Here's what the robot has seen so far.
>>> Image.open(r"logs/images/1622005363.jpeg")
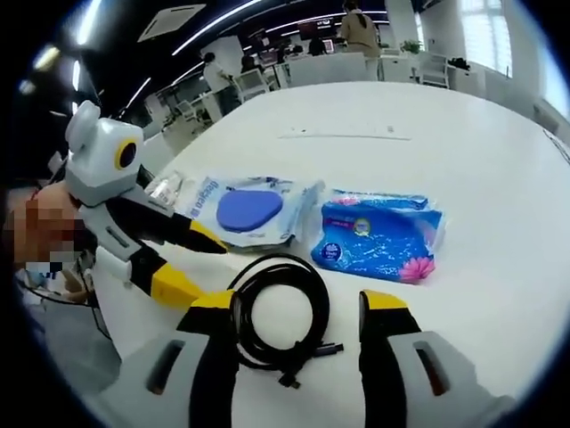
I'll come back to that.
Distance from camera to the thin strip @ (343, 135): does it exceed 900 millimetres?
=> No.
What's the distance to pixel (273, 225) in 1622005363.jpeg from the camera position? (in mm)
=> 231
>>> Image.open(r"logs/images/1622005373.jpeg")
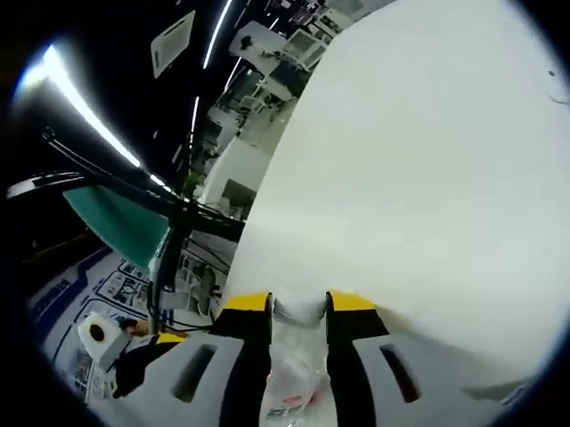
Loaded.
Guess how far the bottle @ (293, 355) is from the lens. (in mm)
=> 138
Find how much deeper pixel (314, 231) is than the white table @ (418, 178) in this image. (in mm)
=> 77
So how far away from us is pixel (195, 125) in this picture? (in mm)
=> 4066
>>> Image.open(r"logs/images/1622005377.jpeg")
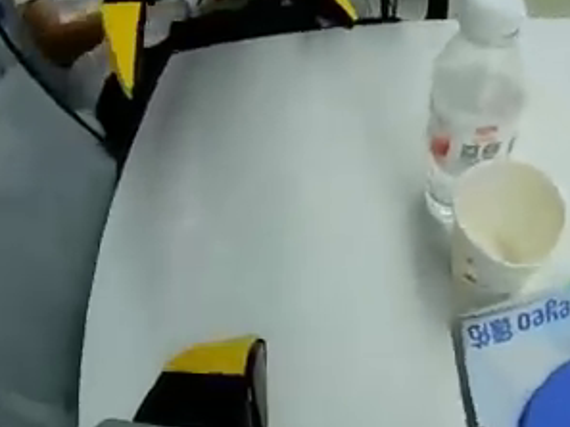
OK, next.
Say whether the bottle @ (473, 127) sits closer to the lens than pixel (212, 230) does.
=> Yes.
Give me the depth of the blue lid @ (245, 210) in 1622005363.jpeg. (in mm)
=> 260
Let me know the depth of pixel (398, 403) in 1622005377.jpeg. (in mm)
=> 226
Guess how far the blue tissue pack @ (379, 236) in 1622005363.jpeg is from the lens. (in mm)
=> 182
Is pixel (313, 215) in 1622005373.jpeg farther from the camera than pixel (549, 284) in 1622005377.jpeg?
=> No.
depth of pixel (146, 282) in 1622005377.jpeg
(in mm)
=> 319
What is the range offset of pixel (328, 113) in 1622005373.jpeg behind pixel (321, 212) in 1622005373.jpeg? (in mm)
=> 75
